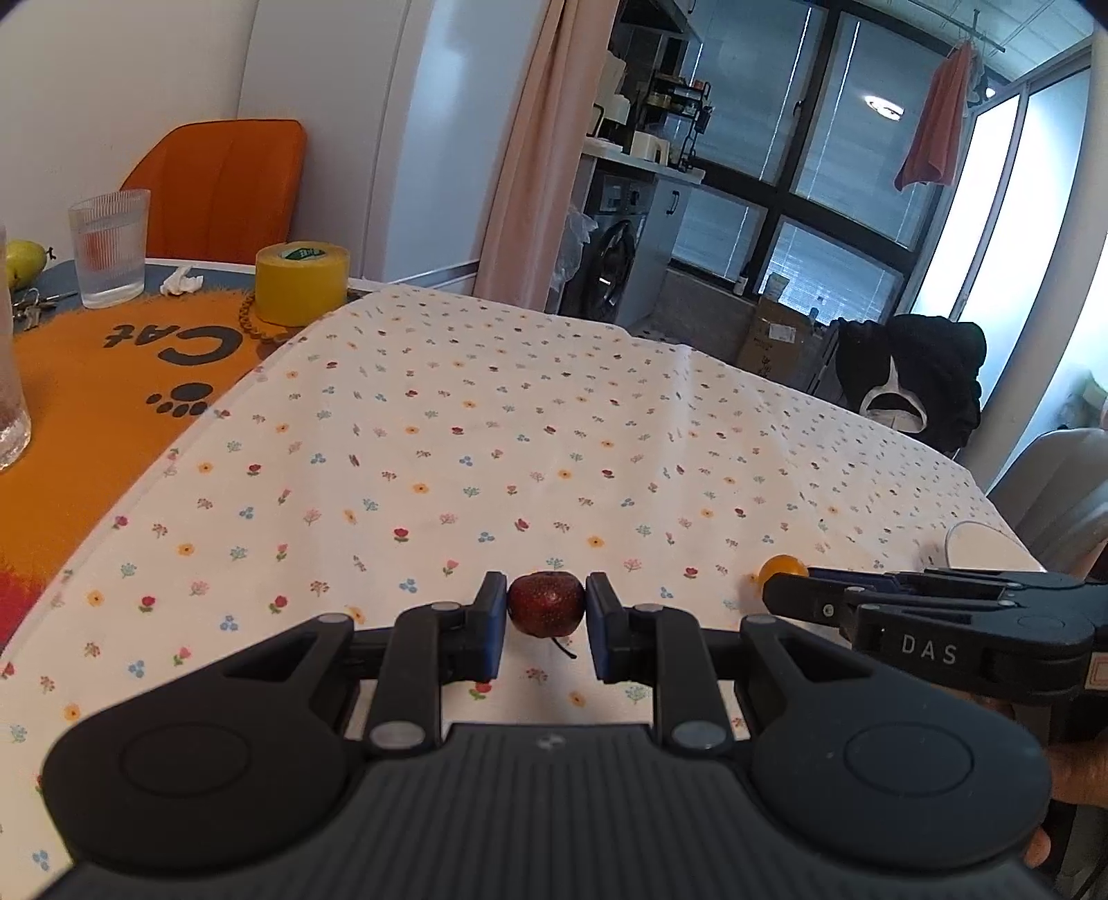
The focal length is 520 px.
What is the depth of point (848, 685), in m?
0.06
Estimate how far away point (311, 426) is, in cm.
23.7
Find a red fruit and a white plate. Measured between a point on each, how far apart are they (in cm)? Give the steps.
Red fruit: pixel (544, 601), depth ≈ 13.6 cm
White plate: pixel (975, 545), depth ≈ 27.8 cm
Offset in the image plane ≈ 31.4 cm
Depth offset = 27.8 - 13.6 = 14.2 cm
Distance = √(offset in the image plane² + depth offset²) = √(31.4² + 14.2²) = 34.5 cm
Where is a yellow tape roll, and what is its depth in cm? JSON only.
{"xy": [302, 276], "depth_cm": 34.0}
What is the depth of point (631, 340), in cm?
46.6
